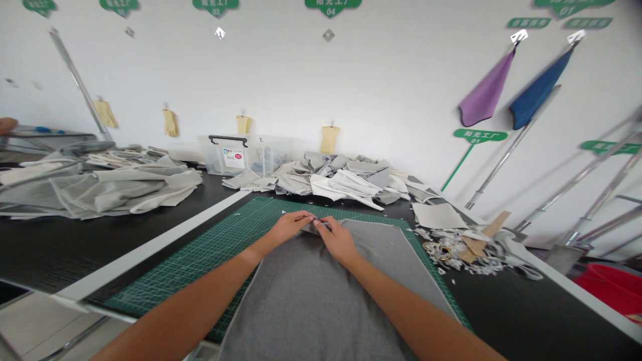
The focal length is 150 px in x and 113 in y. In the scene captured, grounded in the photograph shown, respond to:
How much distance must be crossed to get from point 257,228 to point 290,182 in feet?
1.012

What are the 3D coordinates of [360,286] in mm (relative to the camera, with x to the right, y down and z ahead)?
(88, 293, 317)

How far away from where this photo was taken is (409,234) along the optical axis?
0.508 metres

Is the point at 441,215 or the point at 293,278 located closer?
the point at 293,278

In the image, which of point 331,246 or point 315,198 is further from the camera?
point 315,198

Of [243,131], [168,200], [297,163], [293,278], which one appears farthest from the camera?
[243,131]

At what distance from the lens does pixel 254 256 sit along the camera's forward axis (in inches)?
12.15

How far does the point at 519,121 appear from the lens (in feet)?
3.153

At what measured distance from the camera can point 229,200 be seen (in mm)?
623

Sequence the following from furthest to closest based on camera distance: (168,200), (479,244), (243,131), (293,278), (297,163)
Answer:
1. (243,131)
2. (297,163)
3. (168,200)
4. (479,244)
5. (293,278)

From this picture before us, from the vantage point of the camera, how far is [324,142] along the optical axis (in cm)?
125.0

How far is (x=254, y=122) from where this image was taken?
50.59 inches

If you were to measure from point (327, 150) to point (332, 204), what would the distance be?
73.3cm

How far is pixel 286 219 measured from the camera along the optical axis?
412 millimetres

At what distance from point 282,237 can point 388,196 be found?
0.557 meters

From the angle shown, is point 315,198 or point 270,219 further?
point 315,198

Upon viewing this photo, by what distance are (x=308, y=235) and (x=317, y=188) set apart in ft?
0.964

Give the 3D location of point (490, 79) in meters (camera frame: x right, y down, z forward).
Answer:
(0.982, -0.750, 0.869)

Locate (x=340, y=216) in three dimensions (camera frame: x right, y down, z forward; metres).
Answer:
(0.083, 0.183, 0.569)

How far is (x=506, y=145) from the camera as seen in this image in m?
1.085

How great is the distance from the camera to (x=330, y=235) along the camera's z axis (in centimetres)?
37.3

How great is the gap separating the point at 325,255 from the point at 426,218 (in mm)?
464

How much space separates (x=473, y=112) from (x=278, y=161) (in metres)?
1.338
